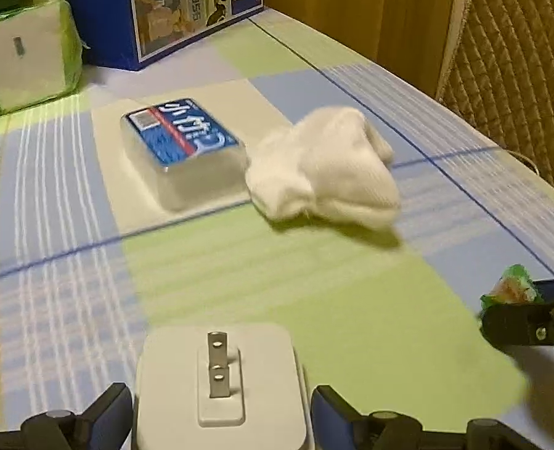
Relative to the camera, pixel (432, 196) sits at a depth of 29 cm.
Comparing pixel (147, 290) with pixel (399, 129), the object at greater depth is pixel (399, 129).
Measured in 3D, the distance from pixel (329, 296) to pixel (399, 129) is 19 cm.
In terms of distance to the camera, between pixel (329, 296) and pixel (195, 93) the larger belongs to pixel (195, 93).
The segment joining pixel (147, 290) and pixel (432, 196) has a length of 19 cm.
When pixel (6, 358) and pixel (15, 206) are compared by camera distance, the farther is pixel (15, 206).
